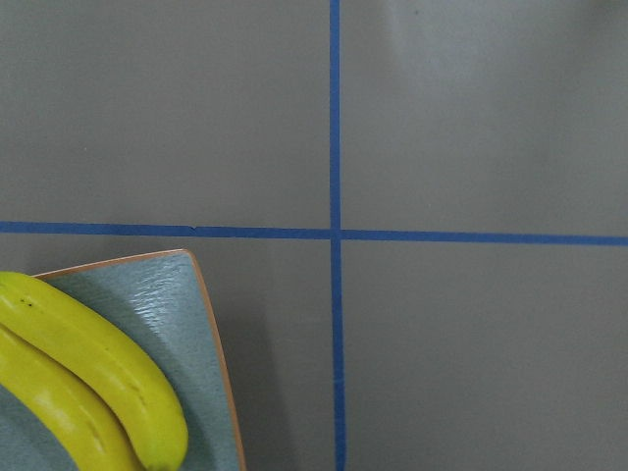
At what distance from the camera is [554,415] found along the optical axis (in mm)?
443

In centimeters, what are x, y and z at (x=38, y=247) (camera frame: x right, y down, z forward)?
(-24.9, 0.9, 41.2)

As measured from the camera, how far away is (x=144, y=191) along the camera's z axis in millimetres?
431

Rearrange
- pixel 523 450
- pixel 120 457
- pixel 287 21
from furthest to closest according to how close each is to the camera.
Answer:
pixel 287 21 → pixel 523 450 → pixel 120 457

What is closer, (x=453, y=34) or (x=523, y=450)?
(x=523, y=450)

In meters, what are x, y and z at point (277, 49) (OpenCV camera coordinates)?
(-0.038, -0.194, 0.470)

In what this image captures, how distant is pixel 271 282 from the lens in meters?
0.432

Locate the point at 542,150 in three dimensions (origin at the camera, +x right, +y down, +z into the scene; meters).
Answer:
(0.244, -0.093, 0.487)

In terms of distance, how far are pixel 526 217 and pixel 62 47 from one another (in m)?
0.496

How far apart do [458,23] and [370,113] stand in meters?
0.150

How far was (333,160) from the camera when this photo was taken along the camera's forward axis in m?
0.458

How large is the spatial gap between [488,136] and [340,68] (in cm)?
17.2

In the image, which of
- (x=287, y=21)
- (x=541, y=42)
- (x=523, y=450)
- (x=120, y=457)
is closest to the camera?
(x=120, y=457)

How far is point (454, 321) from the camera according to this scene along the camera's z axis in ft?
1.466

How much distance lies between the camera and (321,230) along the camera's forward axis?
44.5 cm

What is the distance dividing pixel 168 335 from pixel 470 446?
11.71 inches

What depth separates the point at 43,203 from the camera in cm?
41.8

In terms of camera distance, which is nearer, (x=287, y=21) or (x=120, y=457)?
(x=120, y=457)

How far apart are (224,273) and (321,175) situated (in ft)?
0.444

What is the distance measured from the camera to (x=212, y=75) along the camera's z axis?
1.499 feet

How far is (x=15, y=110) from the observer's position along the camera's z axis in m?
0.428

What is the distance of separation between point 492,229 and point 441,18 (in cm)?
23.8

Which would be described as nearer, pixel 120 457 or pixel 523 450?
pixel 120 457
